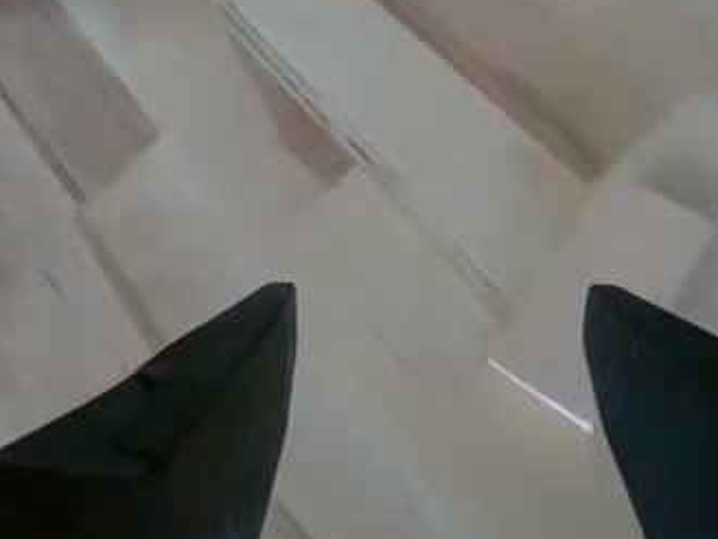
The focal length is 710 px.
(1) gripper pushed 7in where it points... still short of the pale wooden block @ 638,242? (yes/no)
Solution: no
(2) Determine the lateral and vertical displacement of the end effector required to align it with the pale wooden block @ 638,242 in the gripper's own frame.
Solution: right: 6cm, down: 2cm
